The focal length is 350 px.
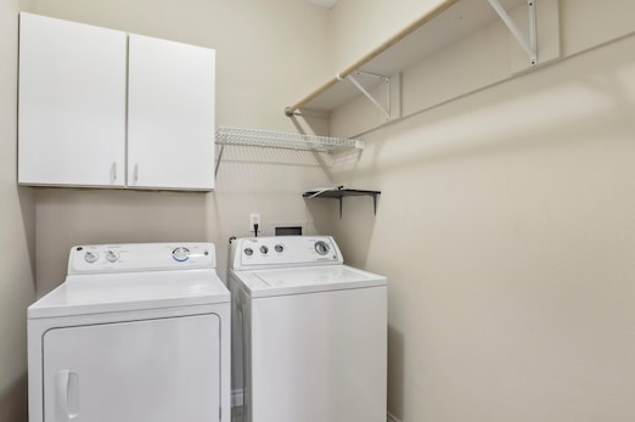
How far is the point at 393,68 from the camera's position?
1.85m

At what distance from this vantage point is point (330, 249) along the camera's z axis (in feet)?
7.50

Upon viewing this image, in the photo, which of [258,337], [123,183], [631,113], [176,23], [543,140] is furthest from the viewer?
[176,23]

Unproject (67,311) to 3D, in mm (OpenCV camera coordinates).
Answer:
(-849, 345, 1221)

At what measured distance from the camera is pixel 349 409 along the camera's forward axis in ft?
5.47

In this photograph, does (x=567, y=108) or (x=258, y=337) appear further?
(x=258, y=337)

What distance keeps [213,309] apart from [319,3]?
2349 millimetres

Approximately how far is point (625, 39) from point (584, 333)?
35.5 inches

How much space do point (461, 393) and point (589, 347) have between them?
627 millimetres

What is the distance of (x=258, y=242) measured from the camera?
2120 millimetres

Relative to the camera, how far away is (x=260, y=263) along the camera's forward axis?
81.5 inches

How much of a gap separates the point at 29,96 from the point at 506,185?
209 centimetres

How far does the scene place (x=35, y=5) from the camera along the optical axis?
1.91 m

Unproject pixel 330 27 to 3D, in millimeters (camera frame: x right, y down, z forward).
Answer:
(105, -1403, 2673)

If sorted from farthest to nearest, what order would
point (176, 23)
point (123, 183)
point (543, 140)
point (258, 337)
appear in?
point (176, 23)
point (123, 183)
point (258, 337)
point (543, 140)

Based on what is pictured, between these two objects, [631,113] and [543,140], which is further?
[543,140]

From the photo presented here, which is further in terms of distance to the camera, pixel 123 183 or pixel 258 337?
pixel 123 183

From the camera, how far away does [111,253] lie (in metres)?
1.83

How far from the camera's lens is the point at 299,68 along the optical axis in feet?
8.54

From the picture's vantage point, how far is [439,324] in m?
1.63

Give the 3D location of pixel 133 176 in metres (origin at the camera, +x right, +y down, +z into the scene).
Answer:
(-0.93, -0.17, 1.81)

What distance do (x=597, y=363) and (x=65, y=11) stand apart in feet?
9.47

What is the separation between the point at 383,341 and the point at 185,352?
0.94 meters
